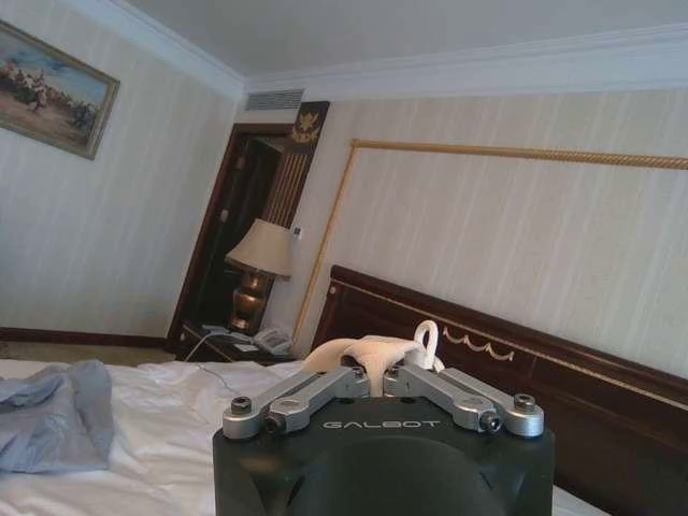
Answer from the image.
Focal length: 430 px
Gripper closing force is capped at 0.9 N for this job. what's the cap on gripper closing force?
0.9 N
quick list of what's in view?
bed, headboard, lamp, phone, framed painting, gripper, fabric items
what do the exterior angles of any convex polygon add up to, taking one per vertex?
They always add up to 360 degrees.
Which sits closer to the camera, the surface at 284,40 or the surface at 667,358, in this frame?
The surface at 667,358 is closer.
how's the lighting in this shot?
It's fairly dim and soft, but the main objects are still easy to make out.
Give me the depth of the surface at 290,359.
The surface at 290,359 sits about 243 centimetres away.
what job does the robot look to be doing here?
picking up fabric items from a bed
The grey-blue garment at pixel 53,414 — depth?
Its depth is about 99 centimetres.
